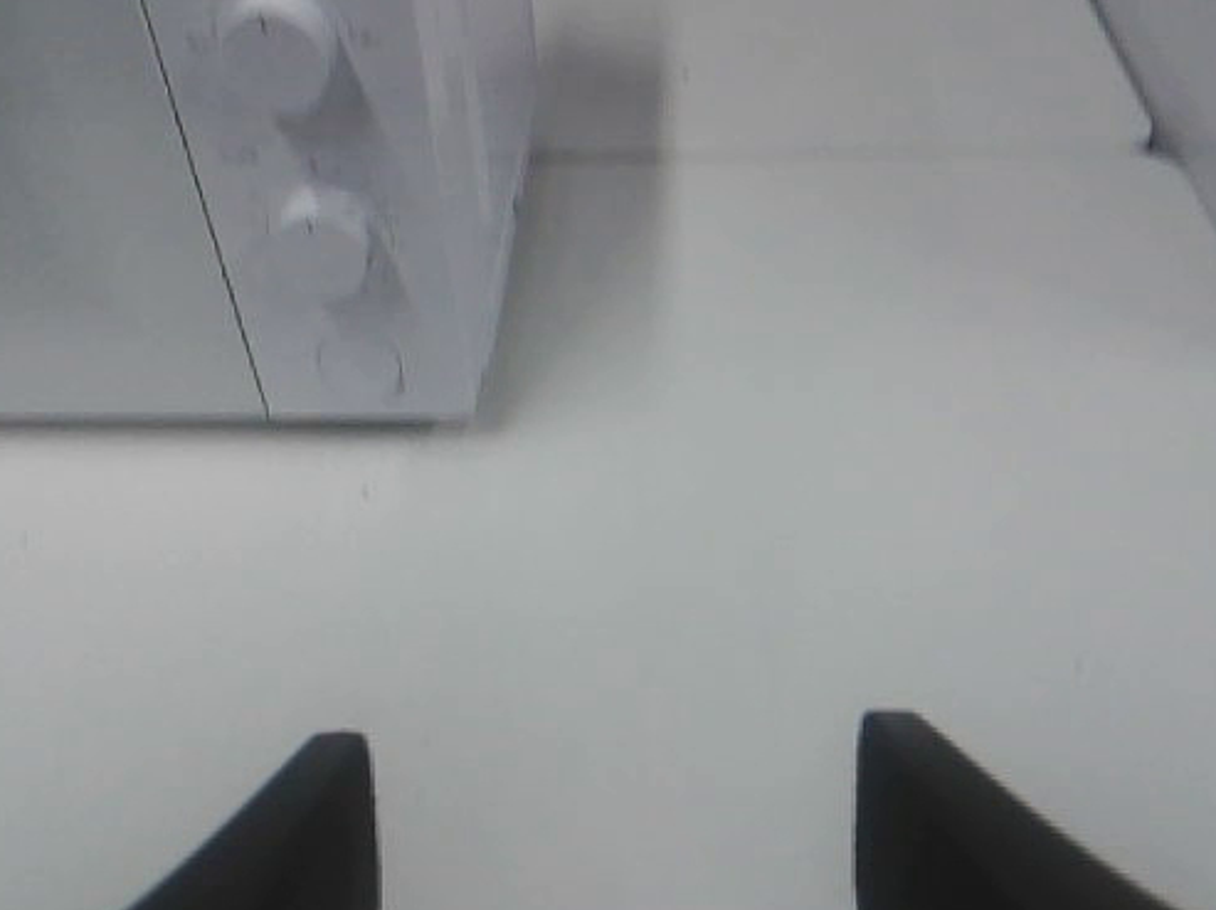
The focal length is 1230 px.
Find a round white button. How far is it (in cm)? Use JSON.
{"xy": [277, 30], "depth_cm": 40.0}
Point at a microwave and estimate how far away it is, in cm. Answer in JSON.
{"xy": [139, 178], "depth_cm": 45.8}
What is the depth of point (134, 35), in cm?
41.9
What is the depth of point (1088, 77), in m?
0.77
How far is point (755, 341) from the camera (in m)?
0.60
